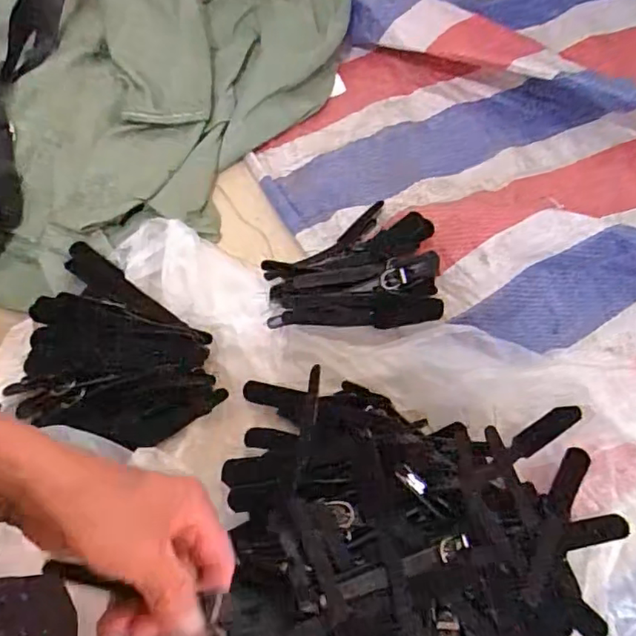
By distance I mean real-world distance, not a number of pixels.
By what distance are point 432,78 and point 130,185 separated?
13.06 inches

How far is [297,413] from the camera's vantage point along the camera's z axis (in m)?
0.460

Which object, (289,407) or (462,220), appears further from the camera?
(462,220)

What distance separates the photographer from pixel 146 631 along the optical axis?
29.3 cm

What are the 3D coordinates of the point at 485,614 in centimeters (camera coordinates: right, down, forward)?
(10.5, 18.5, 36.4)

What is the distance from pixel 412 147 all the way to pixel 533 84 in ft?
0.444

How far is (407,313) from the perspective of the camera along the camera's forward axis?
0.476 meters

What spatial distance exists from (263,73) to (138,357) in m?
0.337

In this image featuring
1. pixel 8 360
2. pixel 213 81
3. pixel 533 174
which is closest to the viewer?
pixel 8 360

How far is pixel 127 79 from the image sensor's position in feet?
1.985

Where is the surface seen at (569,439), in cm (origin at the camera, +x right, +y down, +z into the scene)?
(18.4, 8.9, 42.6)

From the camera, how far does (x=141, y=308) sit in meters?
0.496

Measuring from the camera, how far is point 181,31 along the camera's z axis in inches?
26.02

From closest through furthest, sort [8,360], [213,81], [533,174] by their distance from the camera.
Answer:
[8,360] → [533,174] → [213,81]

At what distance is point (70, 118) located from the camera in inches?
23.10

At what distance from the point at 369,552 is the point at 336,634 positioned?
5.0cm

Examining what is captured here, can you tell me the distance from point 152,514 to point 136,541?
14 millimetres

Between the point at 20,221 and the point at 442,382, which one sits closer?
the point at 442,382

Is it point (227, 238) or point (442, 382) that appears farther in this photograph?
point (227, 238)

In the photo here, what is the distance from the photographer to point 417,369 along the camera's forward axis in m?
0.436

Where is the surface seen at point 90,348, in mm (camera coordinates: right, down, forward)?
(-186, 24, 473)

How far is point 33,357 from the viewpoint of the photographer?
46.2cm

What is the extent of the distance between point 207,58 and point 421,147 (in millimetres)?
255
